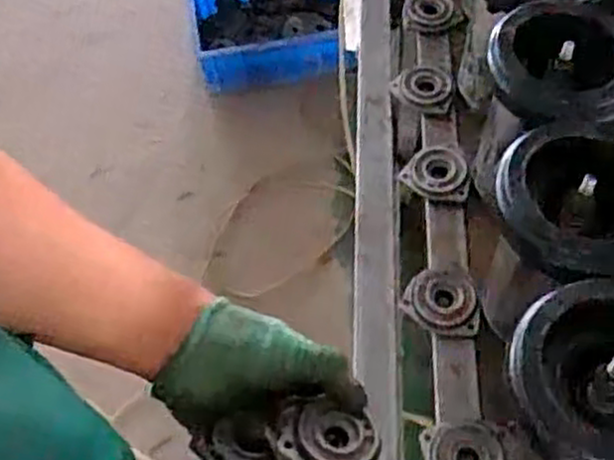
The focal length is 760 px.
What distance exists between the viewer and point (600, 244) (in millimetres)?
469

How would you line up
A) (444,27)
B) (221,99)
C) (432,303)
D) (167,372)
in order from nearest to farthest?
1. (167,372)
2. (432,303)
3. (444,27)
4. (221,99)

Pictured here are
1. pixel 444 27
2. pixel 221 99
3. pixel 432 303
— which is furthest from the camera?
pixel 221 99

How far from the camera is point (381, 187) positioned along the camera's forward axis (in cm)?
71.9

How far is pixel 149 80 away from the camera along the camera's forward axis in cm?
199.3

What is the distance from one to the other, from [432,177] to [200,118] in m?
1.27

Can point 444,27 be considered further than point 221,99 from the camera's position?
No

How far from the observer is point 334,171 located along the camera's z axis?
1695 mm

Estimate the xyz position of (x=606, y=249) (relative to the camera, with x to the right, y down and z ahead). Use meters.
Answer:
(0.191, 0.012, 0.468)

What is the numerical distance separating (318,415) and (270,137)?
1336 millimetres

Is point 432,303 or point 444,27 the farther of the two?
point 444,27

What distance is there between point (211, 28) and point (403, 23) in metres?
1.18

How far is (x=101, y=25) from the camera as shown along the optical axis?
6.939 ft

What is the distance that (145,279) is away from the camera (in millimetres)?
505

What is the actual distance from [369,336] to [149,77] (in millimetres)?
1490

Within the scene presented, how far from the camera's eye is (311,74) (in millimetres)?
1778

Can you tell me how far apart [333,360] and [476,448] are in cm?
16.1

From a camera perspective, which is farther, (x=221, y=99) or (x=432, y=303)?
(x=221, y=99)

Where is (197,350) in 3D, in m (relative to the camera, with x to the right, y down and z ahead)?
(-0.069, 0.076, 0.512)

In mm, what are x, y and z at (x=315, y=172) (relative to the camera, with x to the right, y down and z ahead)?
(23, -133, 1704)

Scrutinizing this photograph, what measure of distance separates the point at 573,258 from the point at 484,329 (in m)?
0.17

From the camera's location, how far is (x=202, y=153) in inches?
72.75

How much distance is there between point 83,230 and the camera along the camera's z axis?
0.49 meters
